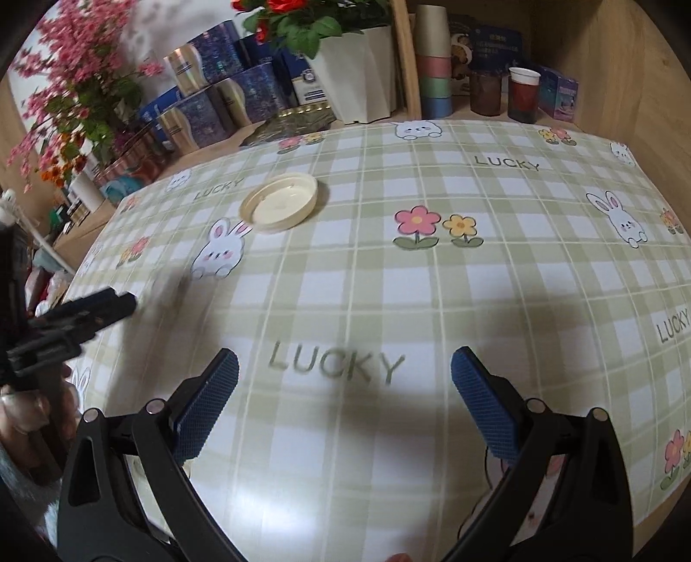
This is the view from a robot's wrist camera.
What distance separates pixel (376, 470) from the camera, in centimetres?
That's 12.4 centimetres.
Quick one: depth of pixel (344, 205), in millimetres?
Its depth is about 265 millimetres.
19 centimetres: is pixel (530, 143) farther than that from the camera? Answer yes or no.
yes
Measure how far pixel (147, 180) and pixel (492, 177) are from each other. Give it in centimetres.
Best guess: 84.2 centimetres.
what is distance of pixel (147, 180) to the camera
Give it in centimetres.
Approximately 58.7 centimetres.
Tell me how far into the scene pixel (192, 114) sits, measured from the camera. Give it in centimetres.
Approximately 53.7 centimetres.
